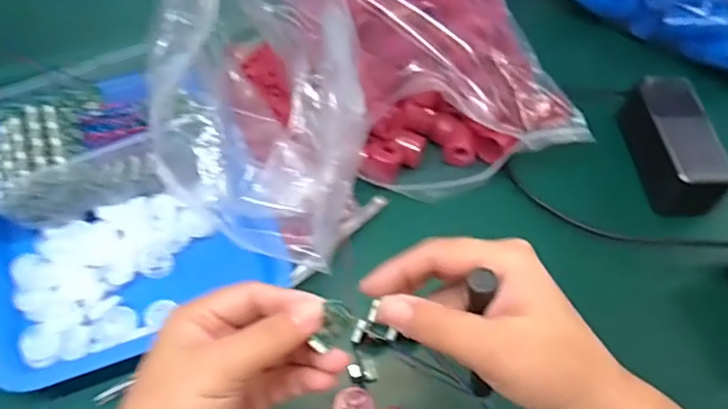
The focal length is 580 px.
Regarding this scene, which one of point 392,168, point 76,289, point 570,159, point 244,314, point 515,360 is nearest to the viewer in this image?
point 515,360

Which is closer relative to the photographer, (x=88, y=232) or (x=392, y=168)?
(x=88, y=232)

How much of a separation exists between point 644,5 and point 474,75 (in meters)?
0.26

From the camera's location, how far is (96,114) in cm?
51.0

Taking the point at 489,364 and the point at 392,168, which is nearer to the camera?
the point at 489,364

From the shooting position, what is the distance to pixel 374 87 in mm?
537

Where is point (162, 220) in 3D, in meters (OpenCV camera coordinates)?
(-0.168, 0.014, 0.479)

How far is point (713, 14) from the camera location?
2.078 feet

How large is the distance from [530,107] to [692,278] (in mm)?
201

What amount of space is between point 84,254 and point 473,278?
0.33m

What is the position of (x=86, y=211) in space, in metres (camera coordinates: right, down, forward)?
(-0.234, 0.006, 0.482)

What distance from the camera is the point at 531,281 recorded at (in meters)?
0.27

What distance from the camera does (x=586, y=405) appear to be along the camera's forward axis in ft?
0.84

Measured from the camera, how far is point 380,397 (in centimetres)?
42.2

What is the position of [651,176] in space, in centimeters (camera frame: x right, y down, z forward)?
(26.1, -2.5, 53.8)

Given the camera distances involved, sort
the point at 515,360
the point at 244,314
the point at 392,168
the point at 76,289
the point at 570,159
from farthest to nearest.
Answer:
the point at 570,159, the point at 392,168, the point at 76,289, the point at 244,314, the point at 515,360

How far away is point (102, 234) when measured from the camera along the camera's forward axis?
1.527 ft

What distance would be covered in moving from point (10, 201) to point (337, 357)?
1.032 ft

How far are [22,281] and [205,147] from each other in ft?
0.60

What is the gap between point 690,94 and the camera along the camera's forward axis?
569 mm

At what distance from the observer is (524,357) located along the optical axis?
0.842 feet

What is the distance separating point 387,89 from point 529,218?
0.17 m

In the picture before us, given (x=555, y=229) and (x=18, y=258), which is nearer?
(x=18, y=258)
